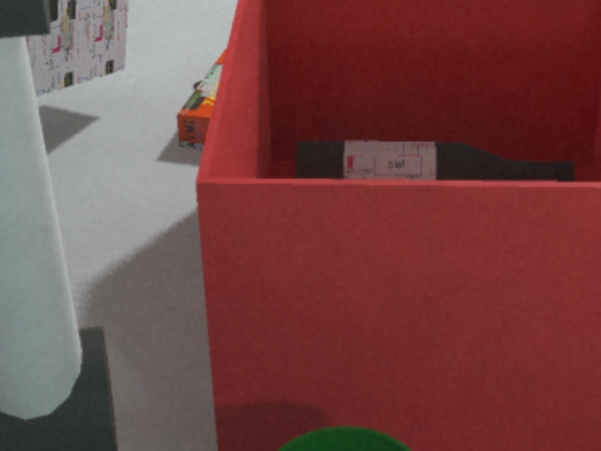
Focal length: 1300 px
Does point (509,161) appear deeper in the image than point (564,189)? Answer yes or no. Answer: yes
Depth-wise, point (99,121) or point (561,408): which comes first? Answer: point (561,408)
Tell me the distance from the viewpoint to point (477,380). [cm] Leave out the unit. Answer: 79.5
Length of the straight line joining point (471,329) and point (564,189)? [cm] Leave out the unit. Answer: 11.0
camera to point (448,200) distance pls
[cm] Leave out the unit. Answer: 72.5
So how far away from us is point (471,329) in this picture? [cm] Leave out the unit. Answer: 77.4
